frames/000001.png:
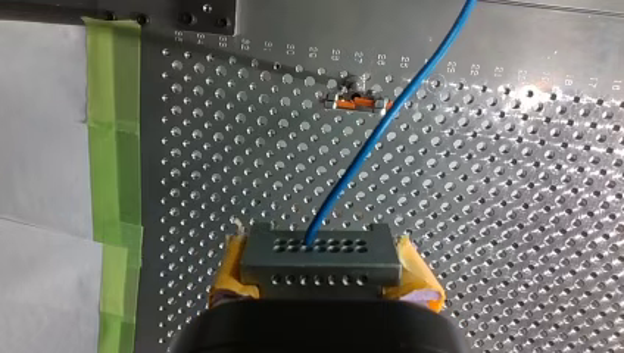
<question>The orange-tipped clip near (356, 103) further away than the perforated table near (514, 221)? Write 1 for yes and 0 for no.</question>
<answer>0</answer>
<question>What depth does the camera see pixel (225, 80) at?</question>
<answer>Approximately 40.0 centimeters.</answer>
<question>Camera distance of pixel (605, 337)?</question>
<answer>Approximately 44.5 centimeters.</answer>
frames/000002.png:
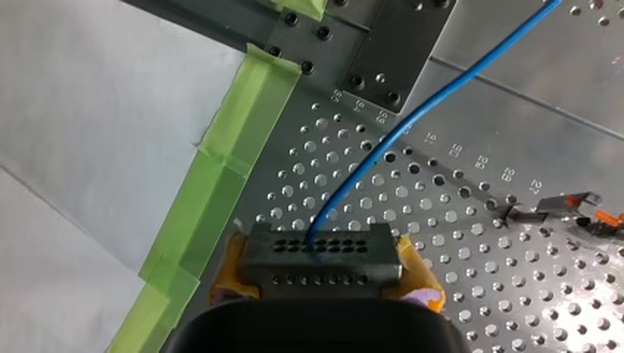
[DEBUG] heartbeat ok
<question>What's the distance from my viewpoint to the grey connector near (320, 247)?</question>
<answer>Approximately 12.2 centimeters.</answer>
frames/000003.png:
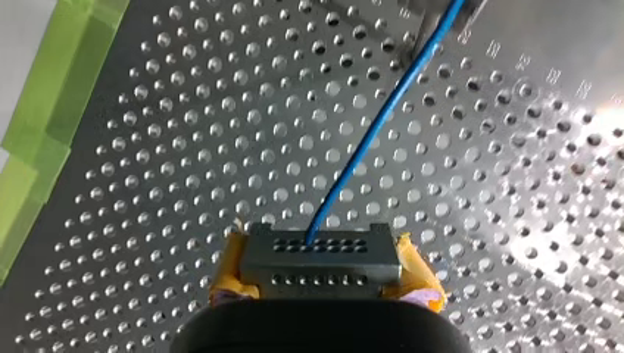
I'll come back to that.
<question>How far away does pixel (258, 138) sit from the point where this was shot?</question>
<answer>Approximately 30.2 centimeters.</answer>
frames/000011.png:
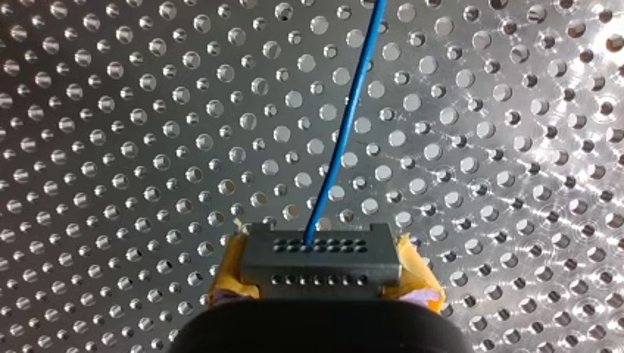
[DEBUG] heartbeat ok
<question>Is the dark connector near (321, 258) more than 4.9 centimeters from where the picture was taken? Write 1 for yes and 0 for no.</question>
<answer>1</answer>
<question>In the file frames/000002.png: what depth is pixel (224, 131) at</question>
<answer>Approximately 36.7 centimeters.</answer>
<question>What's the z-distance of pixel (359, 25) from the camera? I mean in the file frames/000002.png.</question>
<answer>Approximately 34.7 centimeters.</answer>
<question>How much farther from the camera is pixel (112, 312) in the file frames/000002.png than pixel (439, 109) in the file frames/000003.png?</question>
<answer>9.7 centimeters.</answer>
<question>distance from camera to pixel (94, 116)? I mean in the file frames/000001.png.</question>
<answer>Approximately 41.8 centimeters.</answer>
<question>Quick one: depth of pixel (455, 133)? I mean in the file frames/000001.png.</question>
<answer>Approximately 39.8 centimeters.</answer>
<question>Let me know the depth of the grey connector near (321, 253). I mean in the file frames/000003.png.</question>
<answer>Approximately 12.2 centimeters.</answer>
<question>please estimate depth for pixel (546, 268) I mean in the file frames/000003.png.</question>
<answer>Approximately 28.3 centimeters.</answer>
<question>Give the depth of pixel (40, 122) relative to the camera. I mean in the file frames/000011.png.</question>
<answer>Approximately 25.9 centimeters.</answer>
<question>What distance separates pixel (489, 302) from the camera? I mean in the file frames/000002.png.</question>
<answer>Approximately 31.9 centimeters.</answer>
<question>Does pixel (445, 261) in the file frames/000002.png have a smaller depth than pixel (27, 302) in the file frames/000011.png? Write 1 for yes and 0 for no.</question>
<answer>0</answer>
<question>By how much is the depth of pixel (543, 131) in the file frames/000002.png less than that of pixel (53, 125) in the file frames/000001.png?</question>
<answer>10.9 centimeters.</answer>
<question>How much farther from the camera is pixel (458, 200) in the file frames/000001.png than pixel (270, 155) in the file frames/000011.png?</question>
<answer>16.8 centimeters.</answer>
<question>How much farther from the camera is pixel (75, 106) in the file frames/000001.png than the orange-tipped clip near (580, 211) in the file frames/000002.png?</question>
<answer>25.6 centimeters.</answer>
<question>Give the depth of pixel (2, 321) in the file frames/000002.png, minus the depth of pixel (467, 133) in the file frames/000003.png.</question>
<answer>12.9 centimeters.</answer>
